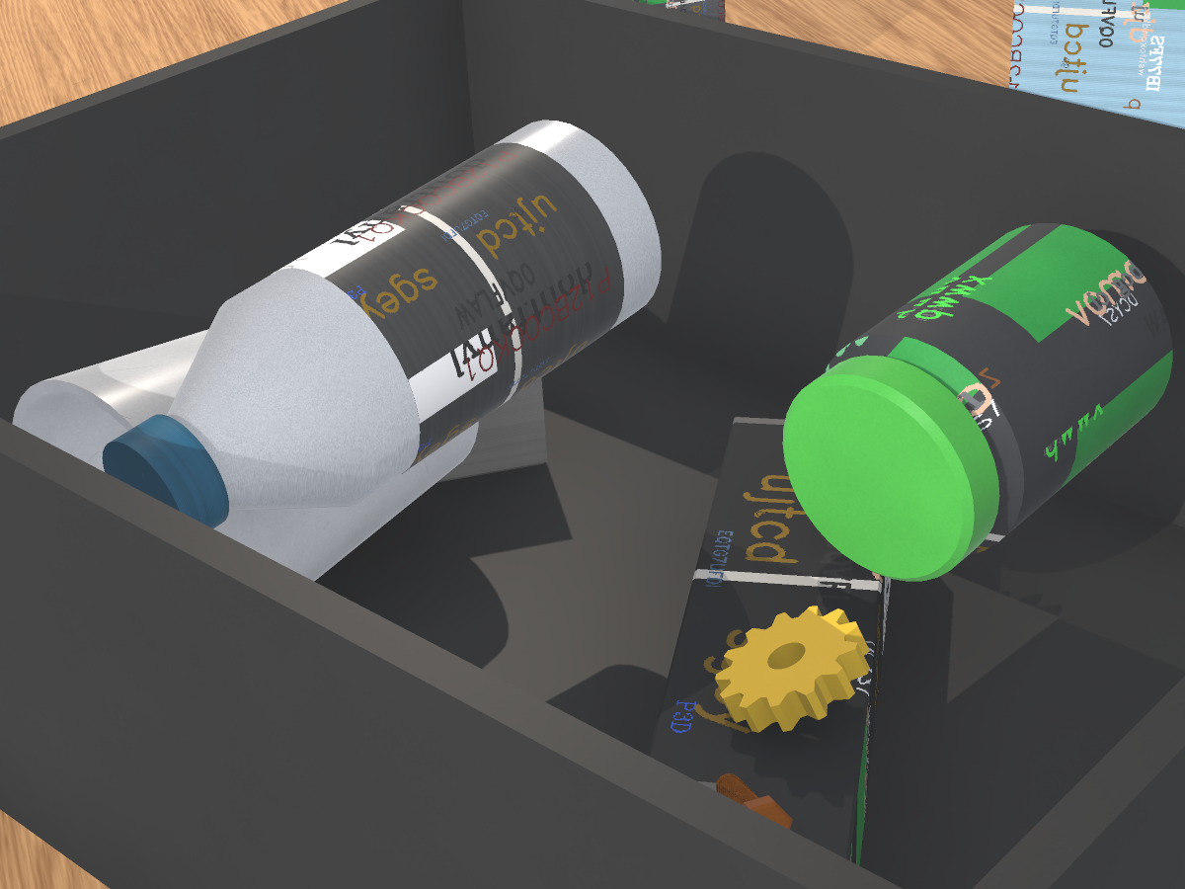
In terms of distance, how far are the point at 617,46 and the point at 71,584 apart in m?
0.308

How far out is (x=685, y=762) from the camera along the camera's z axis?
1.489ft

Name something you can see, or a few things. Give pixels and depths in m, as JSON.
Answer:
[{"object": "gear", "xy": [793, 669], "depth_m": 0.458}, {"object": "bottle", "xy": [401, 331], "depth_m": 0.480}]

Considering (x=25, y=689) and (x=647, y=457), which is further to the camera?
(x=647, y=457)

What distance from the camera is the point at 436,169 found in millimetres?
720

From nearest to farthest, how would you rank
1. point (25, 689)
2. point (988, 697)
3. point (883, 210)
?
point (25, 689)
point (988, 697)
point (883, 210)

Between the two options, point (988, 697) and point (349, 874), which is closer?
point (349, 874)

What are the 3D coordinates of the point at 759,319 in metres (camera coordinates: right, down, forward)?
(0.056, -0.042, 0.670)

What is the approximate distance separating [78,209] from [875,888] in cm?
39.1

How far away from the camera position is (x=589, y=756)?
33.0 centimetres

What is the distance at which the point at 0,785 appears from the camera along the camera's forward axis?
0.503 meters

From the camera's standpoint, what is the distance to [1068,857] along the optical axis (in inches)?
11.96

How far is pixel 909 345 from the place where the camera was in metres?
0.494

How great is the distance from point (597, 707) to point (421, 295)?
0.121 meters

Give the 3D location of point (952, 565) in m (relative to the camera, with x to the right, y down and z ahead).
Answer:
(0.088, 0.030, 0.493)

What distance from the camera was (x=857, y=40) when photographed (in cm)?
96.9

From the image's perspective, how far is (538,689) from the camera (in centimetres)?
53.7

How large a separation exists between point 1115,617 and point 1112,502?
6.0cm
